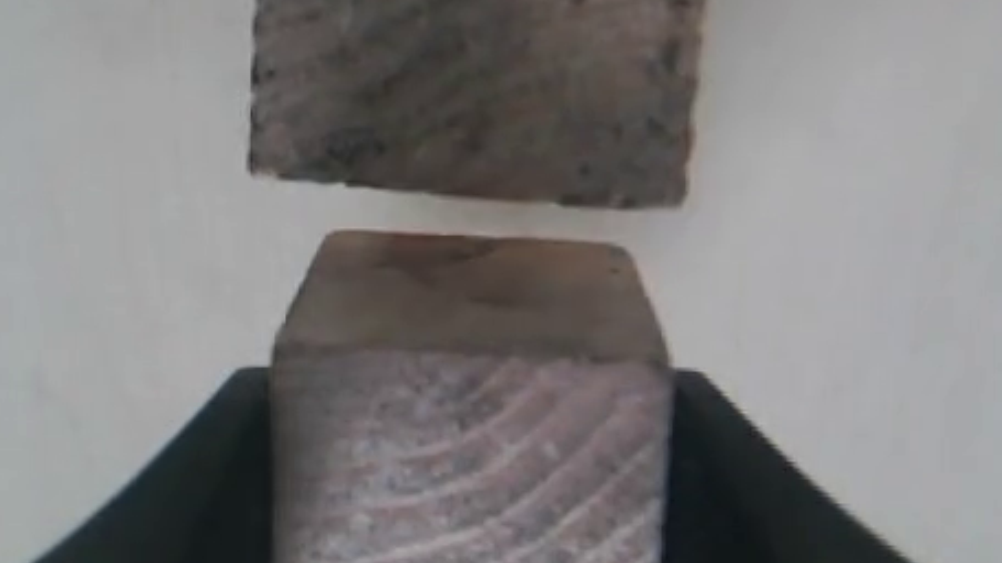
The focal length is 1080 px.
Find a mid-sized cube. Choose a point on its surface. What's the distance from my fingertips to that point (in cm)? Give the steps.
Where the fingertips would meet: pixel (458, 437), depth ≈ 12.0 cm
Mid-sized cube: pixel (473, 388), depth ≈ 9.7 cm
Ahead = object depth - fingertip depth = 9.7 - 12.0 = -2.3 cm
Right of the fingertips ≈ 0.1 cm
Down from the fingertips ≈ -1.0 cm
Straight-line distance = sqrt(ahead^2 + right^2 + down^2) = sqrt((-2.3)^2 + 0.1^2 + (-1.0)^2) = 2.5 cm
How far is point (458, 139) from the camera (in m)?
0.117
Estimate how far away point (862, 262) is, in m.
0.165
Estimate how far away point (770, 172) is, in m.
0.165
